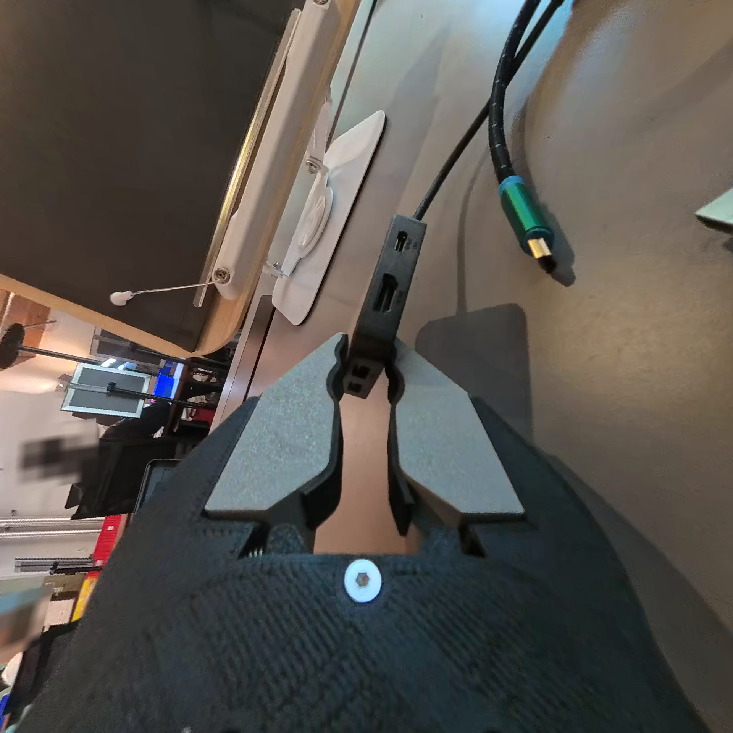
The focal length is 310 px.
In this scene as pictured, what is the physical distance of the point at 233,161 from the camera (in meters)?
0.224

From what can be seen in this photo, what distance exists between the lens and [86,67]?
0.218 meters

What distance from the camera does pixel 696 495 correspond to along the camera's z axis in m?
0.076

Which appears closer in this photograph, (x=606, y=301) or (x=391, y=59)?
(x=606, y=301)

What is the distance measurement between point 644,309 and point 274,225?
22.9 centimetres

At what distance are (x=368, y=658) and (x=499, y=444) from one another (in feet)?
0.178

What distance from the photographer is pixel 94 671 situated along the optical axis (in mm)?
43

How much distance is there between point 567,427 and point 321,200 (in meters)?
0.346

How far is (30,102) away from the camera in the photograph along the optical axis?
223 mm

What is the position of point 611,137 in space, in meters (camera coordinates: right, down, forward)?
(0.092, -0.086, 0.115)

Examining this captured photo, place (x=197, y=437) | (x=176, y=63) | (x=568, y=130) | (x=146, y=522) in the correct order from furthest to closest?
(x=197, y=437), (x=176, y=63), (x=568, y=130), (x=146, y=522)

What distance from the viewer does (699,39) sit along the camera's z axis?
101mm

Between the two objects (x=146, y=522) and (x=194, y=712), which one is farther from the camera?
(x=146, y=522)

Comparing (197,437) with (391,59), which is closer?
(391,59)

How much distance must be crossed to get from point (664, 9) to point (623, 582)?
0.189 m

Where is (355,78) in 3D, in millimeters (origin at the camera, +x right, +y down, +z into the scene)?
(-14, -380, 406)

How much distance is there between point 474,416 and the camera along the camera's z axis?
88 mm

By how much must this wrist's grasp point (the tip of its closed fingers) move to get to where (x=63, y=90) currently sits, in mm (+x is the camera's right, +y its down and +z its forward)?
(-217, -184, 68)

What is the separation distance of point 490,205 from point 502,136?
0.028 metres

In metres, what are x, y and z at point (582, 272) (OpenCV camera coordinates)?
(0.078, -0.034, 0.112)

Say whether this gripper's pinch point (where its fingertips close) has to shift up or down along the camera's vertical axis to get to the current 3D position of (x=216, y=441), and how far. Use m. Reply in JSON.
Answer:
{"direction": "down", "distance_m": 0.034}

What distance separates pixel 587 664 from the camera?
0.042 metres

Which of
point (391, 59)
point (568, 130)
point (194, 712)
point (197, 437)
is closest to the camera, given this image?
point (194, 712)

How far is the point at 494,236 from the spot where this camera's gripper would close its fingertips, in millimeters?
79

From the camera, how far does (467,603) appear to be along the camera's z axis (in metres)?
0.047

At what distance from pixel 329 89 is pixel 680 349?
0.291 metres

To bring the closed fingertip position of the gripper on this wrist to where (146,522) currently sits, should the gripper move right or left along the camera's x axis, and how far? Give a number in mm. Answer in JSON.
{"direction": "left", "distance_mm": 44}
